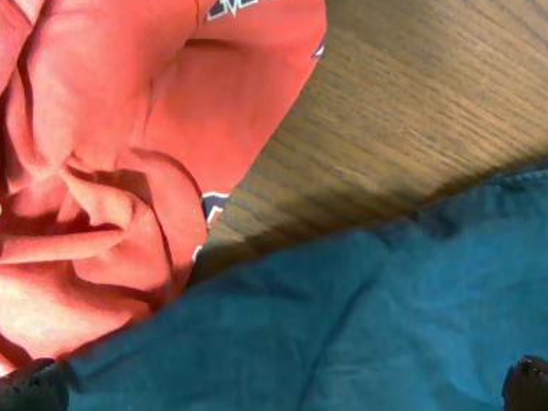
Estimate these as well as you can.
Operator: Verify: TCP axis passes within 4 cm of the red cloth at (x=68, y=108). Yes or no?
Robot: no
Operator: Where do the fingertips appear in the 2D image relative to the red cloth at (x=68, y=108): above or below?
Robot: The fingertips appear below the red cloth at (x=68, y=108) in the 2D image.
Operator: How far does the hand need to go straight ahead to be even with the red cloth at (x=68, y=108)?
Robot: Something like 11.2 cm.
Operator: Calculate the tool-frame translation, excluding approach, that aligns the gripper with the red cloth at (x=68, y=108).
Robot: It's 8.6 cm left and 3.0 cm up in the gripper's frame.
